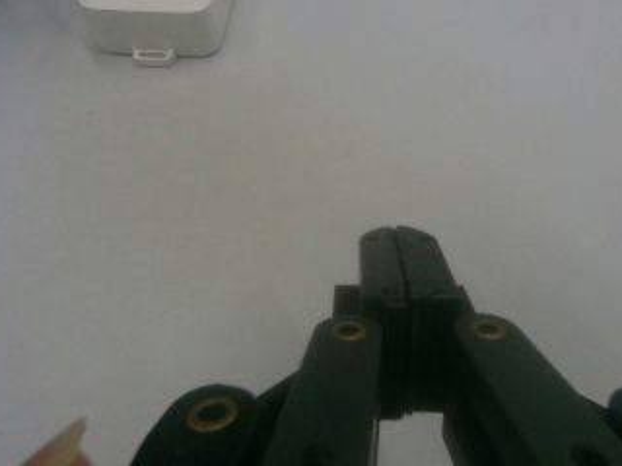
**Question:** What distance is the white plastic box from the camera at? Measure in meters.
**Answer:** 0.231 m

